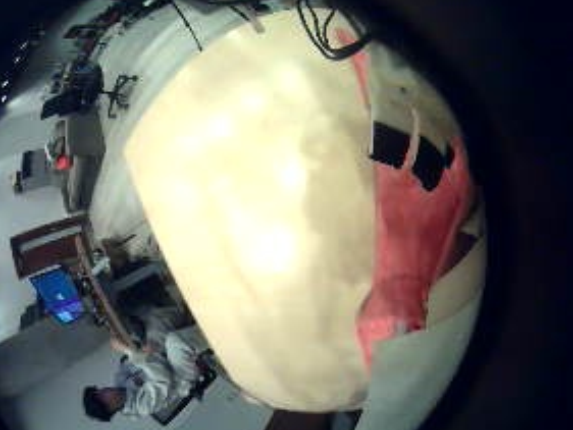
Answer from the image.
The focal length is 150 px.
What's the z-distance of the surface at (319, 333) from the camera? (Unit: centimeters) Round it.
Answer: 18
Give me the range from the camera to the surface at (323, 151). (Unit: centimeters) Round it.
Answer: 15
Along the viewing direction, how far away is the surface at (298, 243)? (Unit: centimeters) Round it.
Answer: 17
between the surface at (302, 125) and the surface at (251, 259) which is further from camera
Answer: surface at (251, 259)
